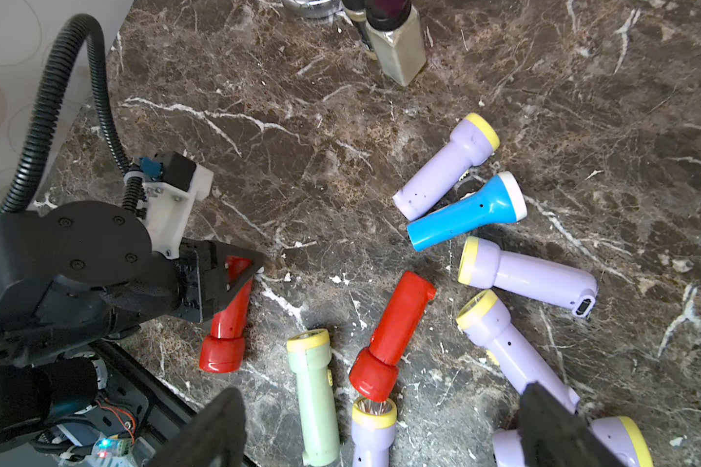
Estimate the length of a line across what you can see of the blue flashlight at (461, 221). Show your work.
Physical span ≈ 11.3 cm
Endpoints: (414, 247), (520, 191)
Apparent span = √((520 - 414)² + (247 - 191)²) = 120 px
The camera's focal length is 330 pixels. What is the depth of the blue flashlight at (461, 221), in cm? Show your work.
Depth = focal length · physical span / apparent span = 330 · 11.3 / 120 = 31.1 cm
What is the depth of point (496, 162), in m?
0.361
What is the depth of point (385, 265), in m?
0.373
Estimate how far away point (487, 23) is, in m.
0.384
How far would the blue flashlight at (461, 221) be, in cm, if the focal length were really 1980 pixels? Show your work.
Depth = focal length · physical span / apparent span = 1980 · 11.3 / 120 = 186.4 cm
